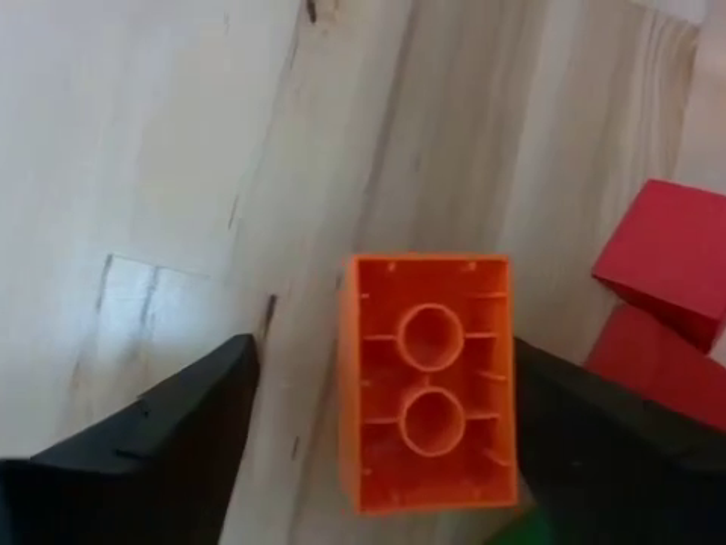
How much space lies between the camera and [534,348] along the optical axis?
98 mm

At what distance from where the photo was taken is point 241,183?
0.101 meters

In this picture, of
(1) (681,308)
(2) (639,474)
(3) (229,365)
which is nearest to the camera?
(2) (639,474)

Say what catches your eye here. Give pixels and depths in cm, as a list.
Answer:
- orange two-stud brick (431, 380): 8.6 cm

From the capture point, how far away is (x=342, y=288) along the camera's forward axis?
104mm

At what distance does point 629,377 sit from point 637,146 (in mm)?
57

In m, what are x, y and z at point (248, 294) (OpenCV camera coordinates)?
(-0.024, 0.005, 0.101)

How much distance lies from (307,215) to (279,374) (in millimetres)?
34

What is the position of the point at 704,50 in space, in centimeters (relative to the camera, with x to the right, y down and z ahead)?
(8.6, -5.6, 13.1)

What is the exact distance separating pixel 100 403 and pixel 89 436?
3.6cm

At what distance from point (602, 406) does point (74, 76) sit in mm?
112

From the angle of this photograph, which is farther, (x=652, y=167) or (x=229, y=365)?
(x=652, y=167)

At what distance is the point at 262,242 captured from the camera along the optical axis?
10.2cm

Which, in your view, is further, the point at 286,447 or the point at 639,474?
the point at 286,447

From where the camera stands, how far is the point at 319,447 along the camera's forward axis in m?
0.103

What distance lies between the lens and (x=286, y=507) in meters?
0.101

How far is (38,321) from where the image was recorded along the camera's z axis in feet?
0.297

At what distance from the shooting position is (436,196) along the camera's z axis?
0.366 ft
